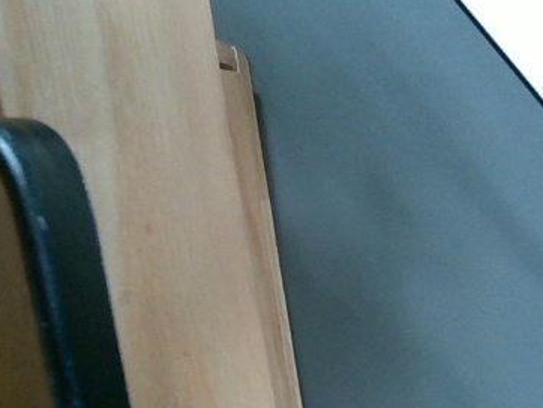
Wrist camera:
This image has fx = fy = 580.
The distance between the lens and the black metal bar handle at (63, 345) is ten centimetres.
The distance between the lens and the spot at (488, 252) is thirty-three centimetres.
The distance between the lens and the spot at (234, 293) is twenty-two centimetres.
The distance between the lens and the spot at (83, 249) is eleven centimetres.
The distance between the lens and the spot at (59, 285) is ten centimetres.
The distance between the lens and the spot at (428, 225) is thirty-five centimetres.
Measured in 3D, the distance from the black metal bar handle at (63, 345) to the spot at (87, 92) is nine centimetres.
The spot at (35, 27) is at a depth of sixteen centimetres.
